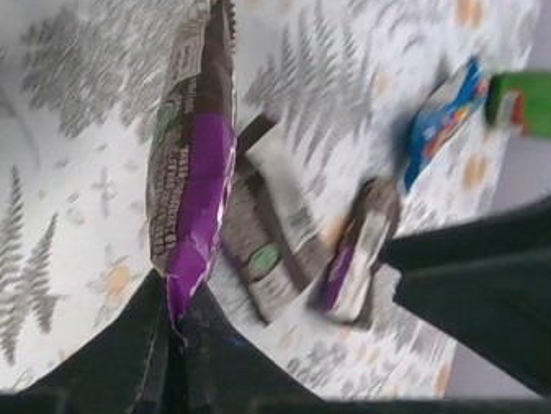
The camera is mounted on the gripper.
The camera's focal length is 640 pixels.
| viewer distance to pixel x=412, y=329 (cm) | 63.4 |
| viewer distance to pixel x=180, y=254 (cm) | 12.1 |
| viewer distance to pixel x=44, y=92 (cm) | 22.9 |
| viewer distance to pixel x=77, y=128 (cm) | 24.5 |
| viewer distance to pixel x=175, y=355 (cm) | 9.8 |
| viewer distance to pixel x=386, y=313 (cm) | 57.0 |
